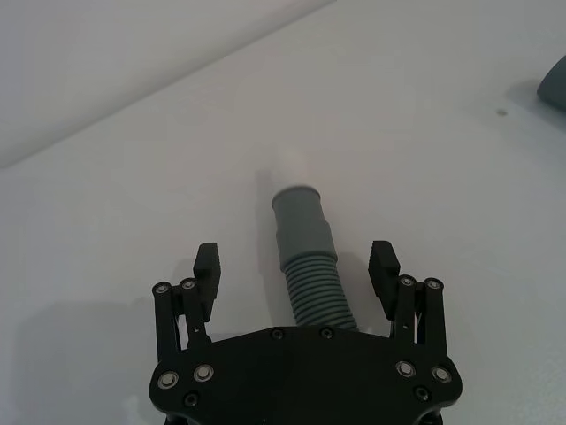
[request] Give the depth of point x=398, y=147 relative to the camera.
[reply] About 9.1 in.
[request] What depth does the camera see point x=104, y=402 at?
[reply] About 6.6 in.
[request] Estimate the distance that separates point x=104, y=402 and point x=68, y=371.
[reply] About 1.0 in.
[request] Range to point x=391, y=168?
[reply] About 8.7 in.
